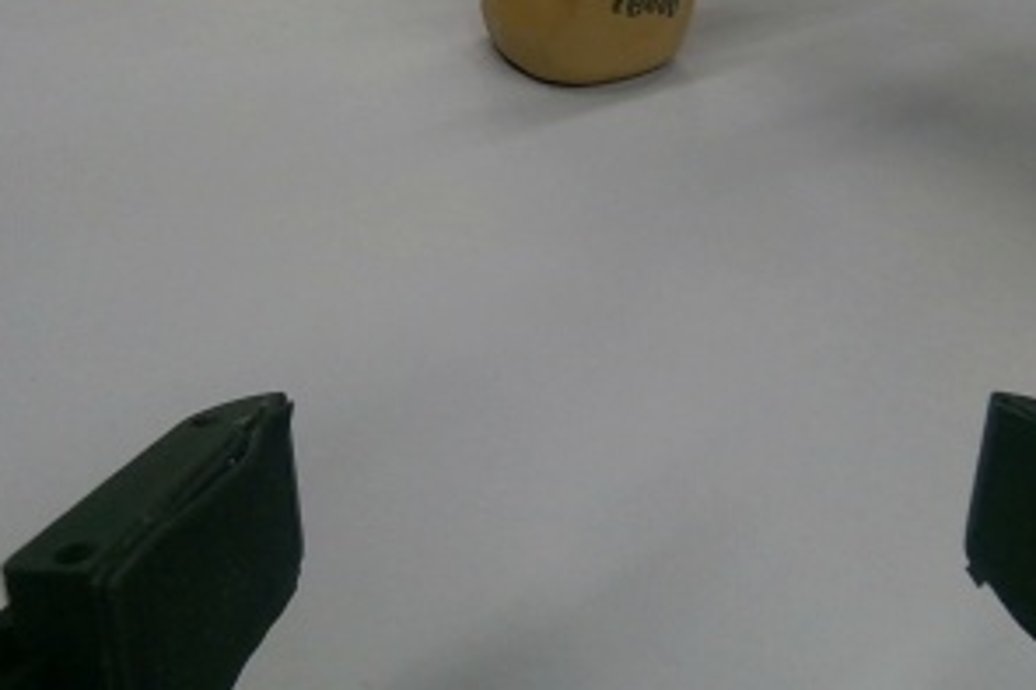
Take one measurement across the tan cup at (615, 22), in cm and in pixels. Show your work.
Actual span ≈ 7.9 cm
Edge pixels: (488, 22), (687, 22)
Span in pixels = 687 - 488 = 199 px
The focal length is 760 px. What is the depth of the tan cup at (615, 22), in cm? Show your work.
Depth = focal length × actual span / span in pixels = 760 × 7.9 / 199 = 30.2 cm
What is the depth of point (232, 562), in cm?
7.6
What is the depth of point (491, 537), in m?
0.157
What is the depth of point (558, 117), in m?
0.281
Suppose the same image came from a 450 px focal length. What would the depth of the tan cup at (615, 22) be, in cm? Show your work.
Depth = focal length × actual span / span in pixels = 450 × 7.9 / 199 = 17.9 cm
